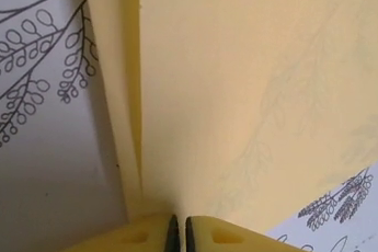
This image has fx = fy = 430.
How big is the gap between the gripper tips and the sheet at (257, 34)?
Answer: Close to 49 millimetres.
